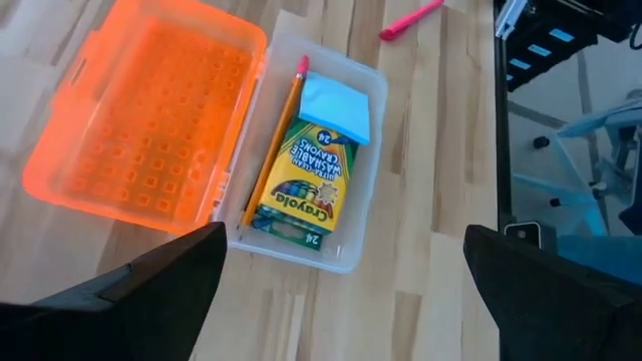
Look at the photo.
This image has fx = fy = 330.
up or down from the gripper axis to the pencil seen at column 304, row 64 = up
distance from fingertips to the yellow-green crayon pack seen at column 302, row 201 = 18.7 centimetres
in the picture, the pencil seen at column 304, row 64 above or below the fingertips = above
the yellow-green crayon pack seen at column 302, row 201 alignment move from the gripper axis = left 2.9 centimetres, down 6.0 centimetres
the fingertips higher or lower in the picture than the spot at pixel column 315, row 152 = lower
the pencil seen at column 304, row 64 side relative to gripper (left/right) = left
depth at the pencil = 35.3 centimetres
